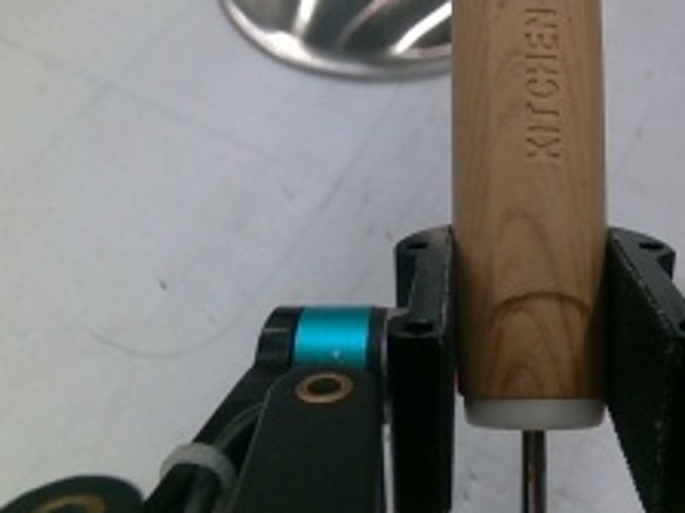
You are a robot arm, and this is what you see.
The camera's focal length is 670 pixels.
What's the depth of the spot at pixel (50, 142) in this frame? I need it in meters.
Estimated at 0.255 m.
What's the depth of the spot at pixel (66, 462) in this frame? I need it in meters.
Estimated at 0.196 m.
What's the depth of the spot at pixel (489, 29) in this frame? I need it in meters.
Estimated at 0.090 m.
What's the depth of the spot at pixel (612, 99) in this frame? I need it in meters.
Estimated at 0.222 m.
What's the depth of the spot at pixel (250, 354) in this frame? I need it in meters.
Estimated at 0.202 m.
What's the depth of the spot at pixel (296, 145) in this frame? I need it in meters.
Estimated at 0.236 m.
